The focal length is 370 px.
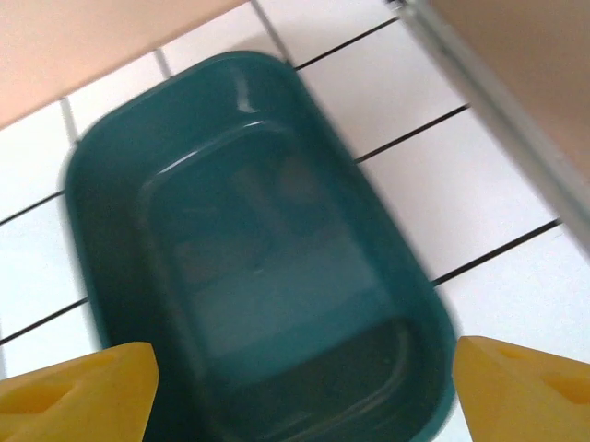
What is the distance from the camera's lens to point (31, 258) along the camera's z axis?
0.290m

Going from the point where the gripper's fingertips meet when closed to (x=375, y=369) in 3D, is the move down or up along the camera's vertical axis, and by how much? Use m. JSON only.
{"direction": "down", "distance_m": 0.053}

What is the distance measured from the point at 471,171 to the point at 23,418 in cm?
26.0

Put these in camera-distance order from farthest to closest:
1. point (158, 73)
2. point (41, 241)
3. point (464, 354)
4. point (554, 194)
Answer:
point (158, 73) → point (41, 241) → point (554, 194) → point (464, 354)

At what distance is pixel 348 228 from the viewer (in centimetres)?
24.9

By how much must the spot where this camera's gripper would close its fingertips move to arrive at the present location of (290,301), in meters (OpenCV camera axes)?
(-0.005, 0.017, 0.149)

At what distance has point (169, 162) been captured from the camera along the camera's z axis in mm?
281

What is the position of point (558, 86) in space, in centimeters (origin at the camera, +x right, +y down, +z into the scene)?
(17.1, -9.0, 23.3)

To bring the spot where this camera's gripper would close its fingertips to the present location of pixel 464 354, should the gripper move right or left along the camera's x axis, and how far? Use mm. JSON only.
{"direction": "right", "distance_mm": 39}

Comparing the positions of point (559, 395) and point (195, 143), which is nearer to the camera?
point (559, 395)

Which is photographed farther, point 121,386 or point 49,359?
point 49,359

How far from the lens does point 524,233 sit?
0.229m

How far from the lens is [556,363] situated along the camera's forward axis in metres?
0.072

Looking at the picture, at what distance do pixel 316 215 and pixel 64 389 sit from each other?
0.201m

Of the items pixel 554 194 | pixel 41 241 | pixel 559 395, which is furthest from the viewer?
pixel 41 241

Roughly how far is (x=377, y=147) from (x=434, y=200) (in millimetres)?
56

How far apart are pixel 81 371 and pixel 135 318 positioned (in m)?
0.161

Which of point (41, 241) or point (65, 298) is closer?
point (65, 298)

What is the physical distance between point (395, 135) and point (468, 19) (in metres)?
0.114

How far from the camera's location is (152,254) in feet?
0.874

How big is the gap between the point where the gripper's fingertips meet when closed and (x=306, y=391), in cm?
14.7

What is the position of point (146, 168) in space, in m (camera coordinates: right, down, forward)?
(-0.112, -0.043, 0.274)

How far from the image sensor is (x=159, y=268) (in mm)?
263

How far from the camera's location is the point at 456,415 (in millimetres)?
206

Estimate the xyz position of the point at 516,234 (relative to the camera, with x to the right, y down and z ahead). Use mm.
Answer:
(142, 6, 230)

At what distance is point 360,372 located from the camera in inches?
8.67

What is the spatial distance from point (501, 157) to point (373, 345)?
0.154 metres
